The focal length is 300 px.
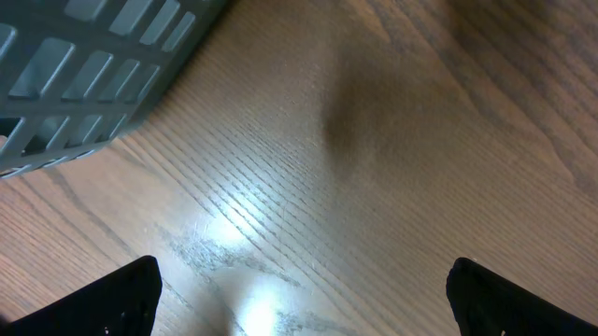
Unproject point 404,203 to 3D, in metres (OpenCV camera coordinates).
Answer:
(0.075, 0.026, 0.224)

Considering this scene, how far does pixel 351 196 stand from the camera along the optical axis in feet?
0.746

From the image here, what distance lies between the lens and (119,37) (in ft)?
0.429

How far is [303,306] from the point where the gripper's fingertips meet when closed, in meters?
0.167

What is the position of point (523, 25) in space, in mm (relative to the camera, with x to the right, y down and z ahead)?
(148, -96, 201)

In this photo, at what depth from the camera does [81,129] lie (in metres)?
0.159

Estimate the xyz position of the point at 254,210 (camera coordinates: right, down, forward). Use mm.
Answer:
(-37, 32, 236)

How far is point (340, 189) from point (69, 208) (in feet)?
0.740

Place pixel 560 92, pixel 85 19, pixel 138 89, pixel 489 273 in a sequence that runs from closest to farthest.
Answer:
pixel 489 273, pixel 85 19, pixel 138 89, pixel 560 92

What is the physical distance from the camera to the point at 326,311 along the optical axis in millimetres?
242

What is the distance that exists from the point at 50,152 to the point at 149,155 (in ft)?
0.287

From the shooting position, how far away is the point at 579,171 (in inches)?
8.25

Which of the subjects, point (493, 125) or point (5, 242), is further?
point (5, 242)

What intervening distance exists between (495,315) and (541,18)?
8.52 inches

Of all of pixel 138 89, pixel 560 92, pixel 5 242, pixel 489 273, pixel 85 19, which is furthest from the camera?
pixel 5 242

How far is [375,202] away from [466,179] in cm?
6.7

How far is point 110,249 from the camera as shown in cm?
25.3

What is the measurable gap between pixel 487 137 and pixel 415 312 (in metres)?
0.142

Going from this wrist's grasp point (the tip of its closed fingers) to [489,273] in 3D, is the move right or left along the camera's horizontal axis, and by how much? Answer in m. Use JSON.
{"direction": "right", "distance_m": 0.050}

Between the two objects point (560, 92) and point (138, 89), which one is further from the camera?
point (560, 92)

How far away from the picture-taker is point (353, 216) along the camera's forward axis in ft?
0.752

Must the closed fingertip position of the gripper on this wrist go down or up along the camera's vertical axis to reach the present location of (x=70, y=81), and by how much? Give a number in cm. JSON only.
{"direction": "up", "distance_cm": 7.0}

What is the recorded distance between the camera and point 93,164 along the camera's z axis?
24.4 cm

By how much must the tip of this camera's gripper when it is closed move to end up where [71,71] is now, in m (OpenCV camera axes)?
(-0.092, -0.073, 0.025)

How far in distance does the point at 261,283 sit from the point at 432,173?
157 millimetres

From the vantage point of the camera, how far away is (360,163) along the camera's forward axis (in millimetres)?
224
